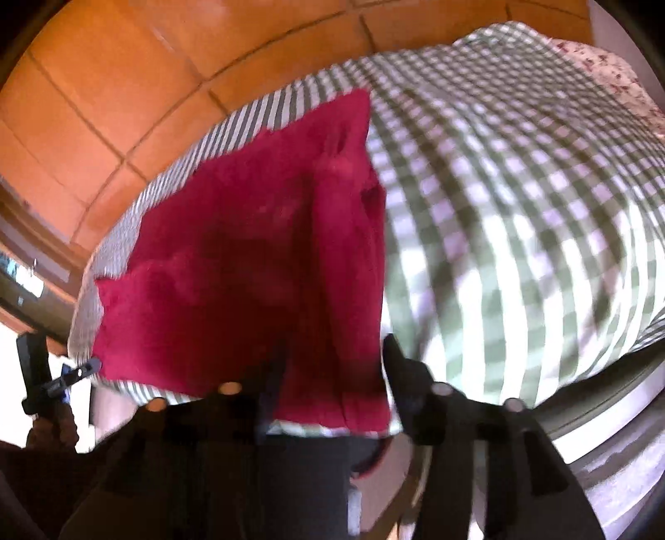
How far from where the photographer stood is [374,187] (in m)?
0.185

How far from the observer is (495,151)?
16.9 centimetres

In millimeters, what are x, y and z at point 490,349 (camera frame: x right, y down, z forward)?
(89, 39, 121)

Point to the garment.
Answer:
[249,258]

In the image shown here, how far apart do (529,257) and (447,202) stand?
68 millimetres

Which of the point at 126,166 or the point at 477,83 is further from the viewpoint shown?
the point at 126,166

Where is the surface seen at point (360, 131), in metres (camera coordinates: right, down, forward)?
(0.026, -0.142, 0.215)

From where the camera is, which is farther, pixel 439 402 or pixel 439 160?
pixel 439 160

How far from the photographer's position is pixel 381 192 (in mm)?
181

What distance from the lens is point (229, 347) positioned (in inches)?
6.49

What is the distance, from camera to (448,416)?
6.3 cm

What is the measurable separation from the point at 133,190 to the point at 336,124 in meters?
0.880

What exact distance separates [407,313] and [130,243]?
65.0 centimetres

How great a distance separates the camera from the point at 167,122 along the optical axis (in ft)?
1.672

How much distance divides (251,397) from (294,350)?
7.3cm

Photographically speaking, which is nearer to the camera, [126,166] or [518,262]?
[518,262]

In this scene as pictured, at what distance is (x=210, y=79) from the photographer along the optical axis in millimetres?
434

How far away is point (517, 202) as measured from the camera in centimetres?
14.5

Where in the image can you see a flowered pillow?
(603, 71)
